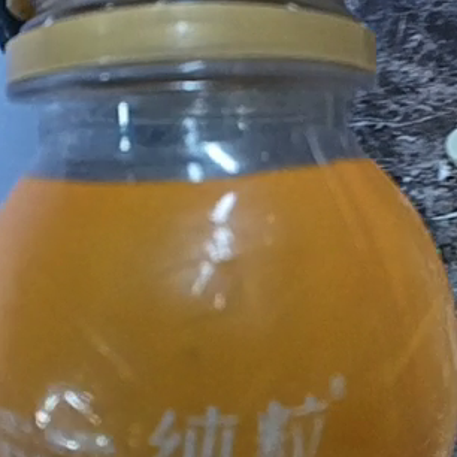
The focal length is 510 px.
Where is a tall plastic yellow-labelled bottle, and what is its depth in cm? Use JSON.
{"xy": [211, 362], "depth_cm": 4.9}
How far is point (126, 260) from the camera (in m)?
0.052
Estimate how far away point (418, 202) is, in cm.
36.5
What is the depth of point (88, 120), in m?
0.057
